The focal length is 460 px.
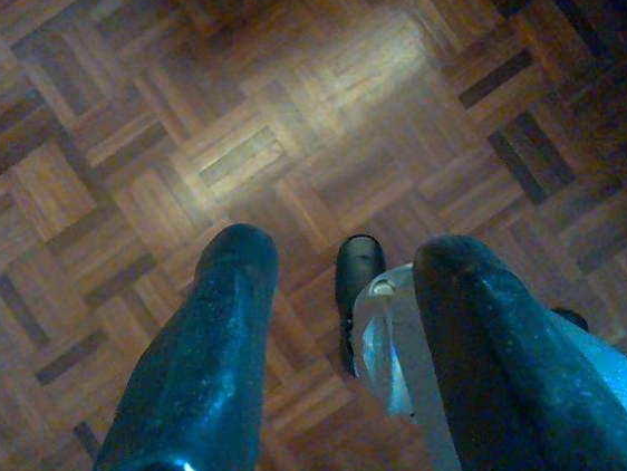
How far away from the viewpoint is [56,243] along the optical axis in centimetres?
66.6

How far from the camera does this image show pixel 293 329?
26.05 inches

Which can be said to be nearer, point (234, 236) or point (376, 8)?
point (234, 236)

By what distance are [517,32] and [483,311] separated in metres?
0.709

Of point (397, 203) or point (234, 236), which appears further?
point (397, 203)

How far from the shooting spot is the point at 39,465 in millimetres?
672

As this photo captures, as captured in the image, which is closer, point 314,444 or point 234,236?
point 234,236

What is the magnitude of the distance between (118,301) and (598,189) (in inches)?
28.70

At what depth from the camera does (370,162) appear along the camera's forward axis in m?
0.656

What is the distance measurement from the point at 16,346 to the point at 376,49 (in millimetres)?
698

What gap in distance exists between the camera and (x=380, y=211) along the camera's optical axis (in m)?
0.658

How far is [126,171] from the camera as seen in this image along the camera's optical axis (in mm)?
662

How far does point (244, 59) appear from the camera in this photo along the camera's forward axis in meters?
0.656

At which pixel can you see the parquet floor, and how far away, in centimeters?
(289,128), 65.7 centimeters

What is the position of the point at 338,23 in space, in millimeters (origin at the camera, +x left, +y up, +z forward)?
(-36, 312, 652)

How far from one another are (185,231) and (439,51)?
459 mm

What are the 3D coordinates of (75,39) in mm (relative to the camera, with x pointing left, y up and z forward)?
(359, 295, 660)

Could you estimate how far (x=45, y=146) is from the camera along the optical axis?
664 millimetres
